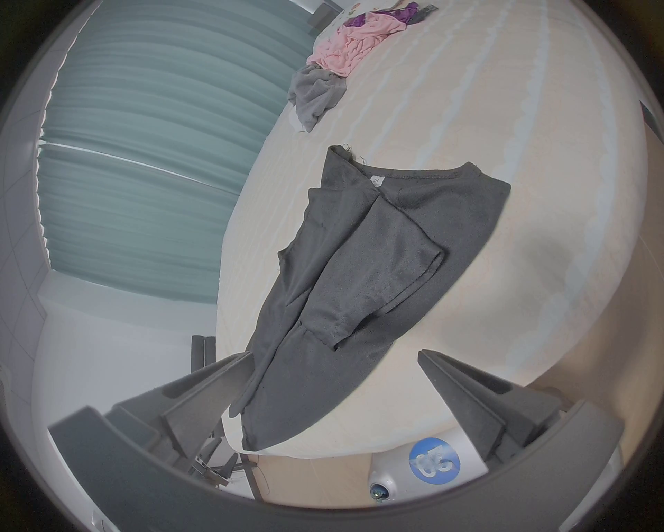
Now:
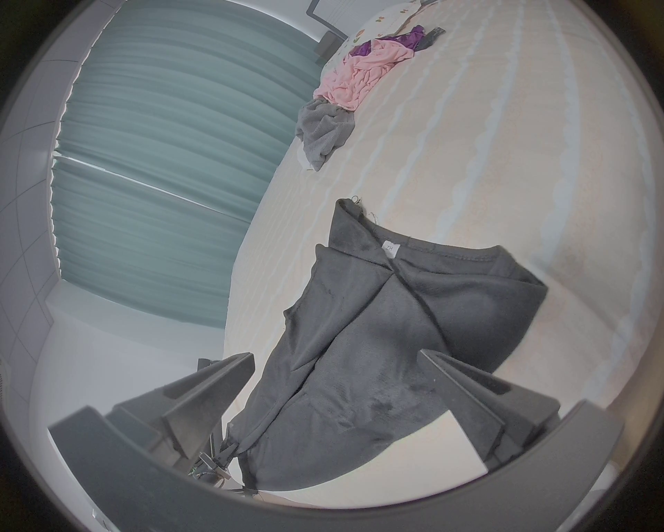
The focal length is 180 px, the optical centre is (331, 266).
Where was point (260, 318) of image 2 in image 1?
[254, 275]
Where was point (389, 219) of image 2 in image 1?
[375, 159]
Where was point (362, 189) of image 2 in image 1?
[352, 140]
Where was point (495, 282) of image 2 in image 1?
[464, 185]
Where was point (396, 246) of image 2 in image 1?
[382, 178]
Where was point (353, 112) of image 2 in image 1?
[345, 78]
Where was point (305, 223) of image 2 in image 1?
[298, 178]
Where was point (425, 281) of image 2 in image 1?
[406, 194]
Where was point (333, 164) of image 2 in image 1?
[325, 123]
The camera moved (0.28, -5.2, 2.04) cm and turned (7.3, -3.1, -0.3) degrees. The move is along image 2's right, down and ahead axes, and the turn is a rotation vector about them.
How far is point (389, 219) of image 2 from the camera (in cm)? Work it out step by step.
In image 1: (375, 159)
Lens distortion: too large to triangulate
Estimated depth ≈ 18.2 cm
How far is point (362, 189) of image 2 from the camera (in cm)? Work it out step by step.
In image 1: (352, 140)
Lens distortion: too large to triangulate
Estimated depth ≈ 23.6 cm
